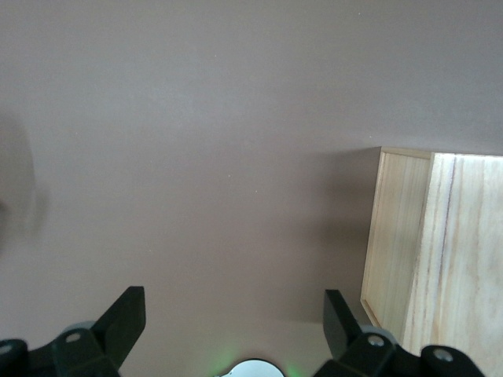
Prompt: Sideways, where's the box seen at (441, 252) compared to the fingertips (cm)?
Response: right 28.0

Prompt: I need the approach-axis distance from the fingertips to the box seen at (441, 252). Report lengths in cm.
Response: 26.8

